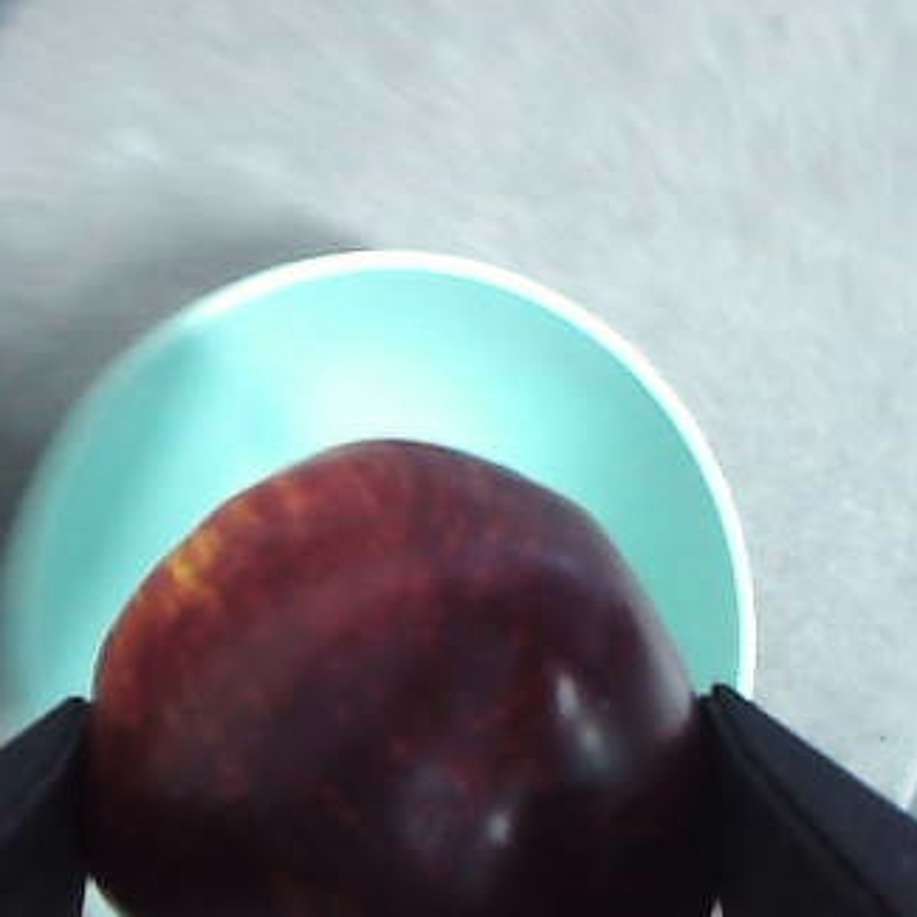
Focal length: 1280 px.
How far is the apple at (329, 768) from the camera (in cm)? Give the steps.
Actual span ≈ 5.2 cm
Edge pixels: (91, 768), (706, 768)
Span in pixels = 706 - 91 = 615 px
Distance from the camera = focal length · actual span / span in pixels = 1280 · 5.2 / 615 = 10.8 cm
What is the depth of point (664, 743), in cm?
10.7
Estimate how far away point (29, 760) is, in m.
0.107
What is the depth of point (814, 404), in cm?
29.4
